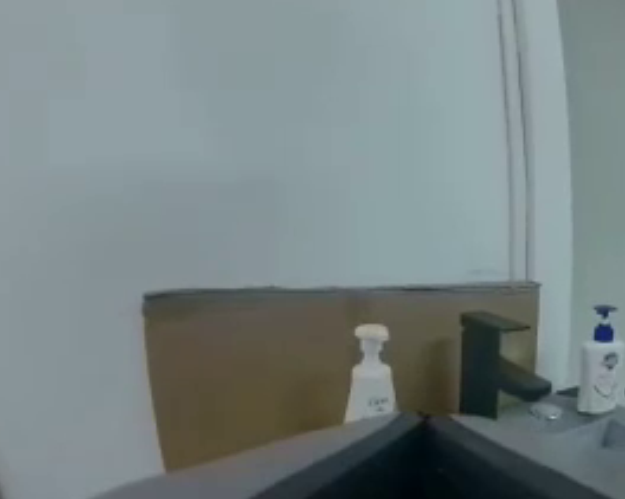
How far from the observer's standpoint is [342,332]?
19.87 inches

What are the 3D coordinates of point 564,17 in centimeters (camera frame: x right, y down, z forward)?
(68.9, -69.9, 75.0)

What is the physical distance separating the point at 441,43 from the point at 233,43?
34.5 centimetres

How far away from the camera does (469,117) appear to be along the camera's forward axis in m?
0.55

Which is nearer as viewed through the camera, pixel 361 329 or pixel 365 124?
pixel 361 329

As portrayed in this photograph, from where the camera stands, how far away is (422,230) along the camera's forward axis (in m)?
0.54

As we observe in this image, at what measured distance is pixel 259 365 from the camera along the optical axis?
0.50 meters

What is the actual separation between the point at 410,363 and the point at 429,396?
6.4cm

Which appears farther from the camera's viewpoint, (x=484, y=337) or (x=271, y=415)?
(x=271, y=415)

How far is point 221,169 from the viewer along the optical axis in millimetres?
522

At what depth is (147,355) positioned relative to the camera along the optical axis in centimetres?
50.8

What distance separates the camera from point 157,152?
515mm

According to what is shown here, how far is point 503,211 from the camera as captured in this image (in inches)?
21.61

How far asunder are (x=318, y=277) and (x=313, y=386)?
15.6 cm

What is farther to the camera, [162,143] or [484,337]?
[162,143]

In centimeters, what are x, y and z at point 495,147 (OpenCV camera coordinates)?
(31.0, -18.1, 54.7)

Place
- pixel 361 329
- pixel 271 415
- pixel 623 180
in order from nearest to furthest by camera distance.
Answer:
pixel 361 329 → pixel 271 415 → pixel 623 180

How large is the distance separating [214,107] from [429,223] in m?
0.37

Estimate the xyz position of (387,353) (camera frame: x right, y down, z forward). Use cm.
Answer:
(10.3, 15.3, 50.3)

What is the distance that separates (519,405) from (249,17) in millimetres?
753

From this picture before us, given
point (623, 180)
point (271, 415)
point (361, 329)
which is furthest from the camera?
point (623, 180)

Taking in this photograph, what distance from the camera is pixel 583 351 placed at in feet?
1.37

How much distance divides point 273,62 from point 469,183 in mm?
368
